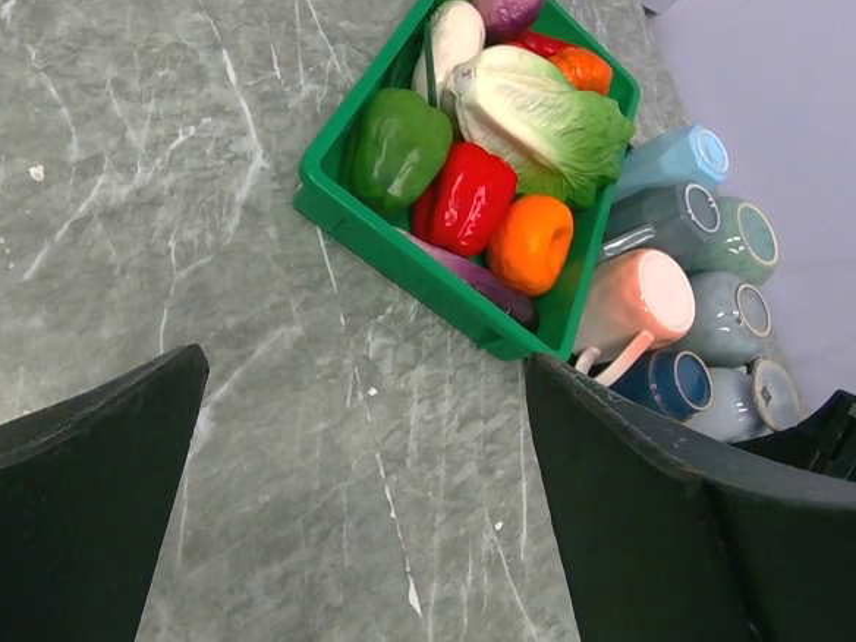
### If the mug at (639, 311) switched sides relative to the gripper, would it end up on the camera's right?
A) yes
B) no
B) no

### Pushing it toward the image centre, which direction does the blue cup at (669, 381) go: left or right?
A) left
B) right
A) left

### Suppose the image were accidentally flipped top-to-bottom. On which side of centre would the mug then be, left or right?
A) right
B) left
A) right

